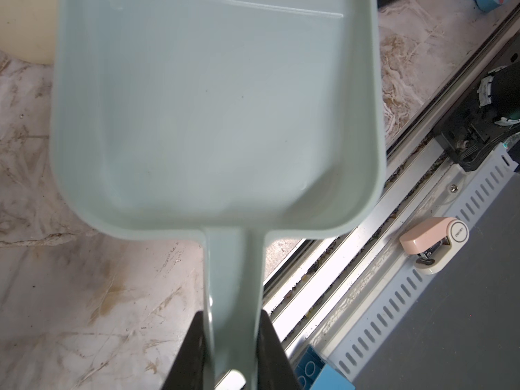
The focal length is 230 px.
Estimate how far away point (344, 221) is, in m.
0.089
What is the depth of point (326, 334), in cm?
25.7
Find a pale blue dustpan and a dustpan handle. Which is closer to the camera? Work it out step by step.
Pale blue dustpan: at (217, 140), depth ≈ 10.7 cm
Dustpan handle: at (235, 247), depth ≈ 8.3 cm
Compare the depths: 8.3 < 10.7
Closer: dustpan handle
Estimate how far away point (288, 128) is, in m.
0.111
